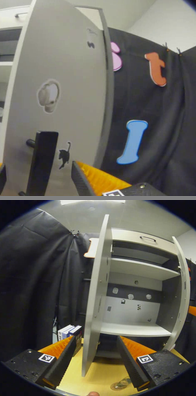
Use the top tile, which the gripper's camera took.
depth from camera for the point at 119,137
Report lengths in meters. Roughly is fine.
Estimated at 0.80 meters.
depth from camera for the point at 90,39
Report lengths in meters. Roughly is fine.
Estimated at 0.31 meters.
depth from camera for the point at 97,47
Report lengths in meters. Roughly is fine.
Estimated at 0.35 meters.
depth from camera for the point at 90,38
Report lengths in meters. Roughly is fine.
Estimated at 0.32 meters.
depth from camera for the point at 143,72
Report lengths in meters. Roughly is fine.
Estimated at 0.86 meters.
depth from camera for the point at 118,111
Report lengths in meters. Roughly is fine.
Estimated at 0.80 meters.
